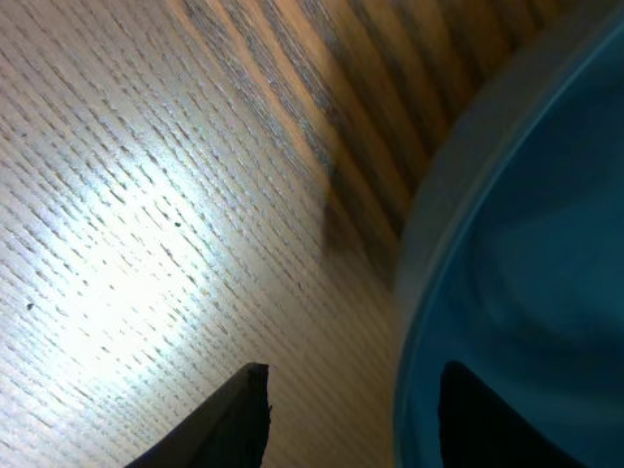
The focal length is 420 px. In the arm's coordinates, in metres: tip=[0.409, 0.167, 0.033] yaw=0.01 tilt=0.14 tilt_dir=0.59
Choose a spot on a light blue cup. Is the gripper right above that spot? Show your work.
Light blue cup: pixel (577, 283)
Going straight down, the gripper lands at: (326, 289)
Offset right in the picture ≈ 0.082 m
Offset up in the picture ≈ 0.001 m
Picture right, in the arm's axes = (cos(yaw), sin(yaw)) = (cos(0.01), sin(0.01)) = (1.000, 0.010)
Picture up, in the arm's axes = (-sin(yaw), cos(yaw)) = (-0.010, 1.000)
Move = offset right · picture right + offset up · picture up = 0.082 · (1.000, 0.010) + 0.001 · (-0.010, 1.000) = (0.082, 0.002) m
Target = tip + move = (0.409, 0.167) + (0.082, 0.002) = (0.491, 0.169) m
Distance to move = √(0.082² + 0.002²) = 0.082 m
Lined up (within 0.02 m)? 0.082 ≥ 0.02, so no
